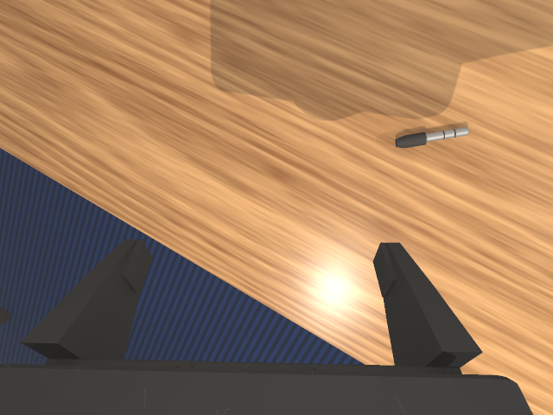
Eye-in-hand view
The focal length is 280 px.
The gripper's remaining advance to be level with the plug at (429, 137) is 0.120 m.
The separation between the fingertips and the surface at (384, 212) measures 0.157 m.
Taken left-right from the claw, the plug at (429, 137) is located 0.124 m right.
The horizontal offset in the image from the tool tip to the surface at (457, 125) is 0.146 m right.
Only counting the approach direction, the surface at (457, 125) is forward of the fingertip plane by 0.128 m.
Laterally, the surface at (537, 203) lies away from the gripper tips by 0.208 m right.
